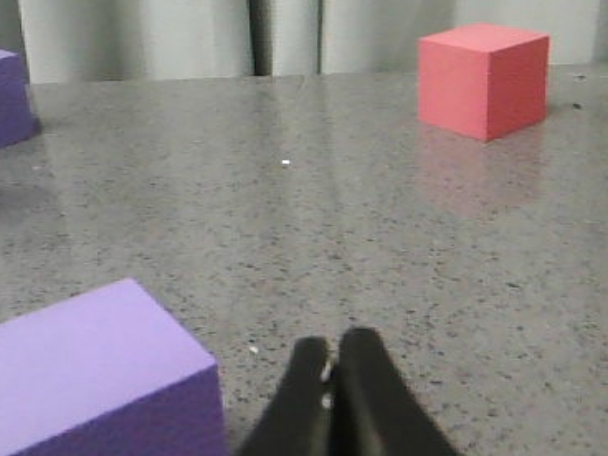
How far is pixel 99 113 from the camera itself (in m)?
0.620

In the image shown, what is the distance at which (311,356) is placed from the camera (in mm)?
106

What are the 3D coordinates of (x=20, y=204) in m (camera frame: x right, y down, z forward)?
(-0.163, -0.014, 0.477)

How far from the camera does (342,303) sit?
0.357 metres

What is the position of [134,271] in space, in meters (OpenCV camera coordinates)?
(-0.081, 0.021, 0.396)

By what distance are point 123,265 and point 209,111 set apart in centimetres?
23.2

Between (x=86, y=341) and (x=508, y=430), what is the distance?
14.2 centimetres

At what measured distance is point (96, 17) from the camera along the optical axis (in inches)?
28.36

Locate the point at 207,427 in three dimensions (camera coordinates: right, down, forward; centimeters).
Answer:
(-2.6, 5.3, 22.5)

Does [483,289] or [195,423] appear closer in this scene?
[195,423]

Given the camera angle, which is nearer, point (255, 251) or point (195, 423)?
point (195, 423)

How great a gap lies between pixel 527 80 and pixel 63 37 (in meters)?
0.409

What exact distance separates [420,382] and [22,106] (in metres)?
0.384

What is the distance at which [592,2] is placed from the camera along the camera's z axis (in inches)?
25.71

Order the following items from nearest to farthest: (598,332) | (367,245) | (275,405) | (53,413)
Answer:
(275,405) < (53,413) < (598,332) < (367,245)

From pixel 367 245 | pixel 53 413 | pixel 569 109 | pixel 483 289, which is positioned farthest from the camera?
pixel 569 109

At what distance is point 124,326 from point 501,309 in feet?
0.560

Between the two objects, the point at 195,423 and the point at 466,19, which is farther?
the point at 466,19

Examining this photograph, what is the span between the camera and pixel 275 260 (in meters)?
0.396

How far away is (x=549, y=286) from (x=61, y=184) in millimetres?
296

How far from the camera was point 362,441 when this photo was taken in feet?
0.283

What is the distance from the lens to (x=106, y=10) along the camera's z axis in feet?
2.373

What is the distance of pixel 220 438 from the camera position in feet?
0.751
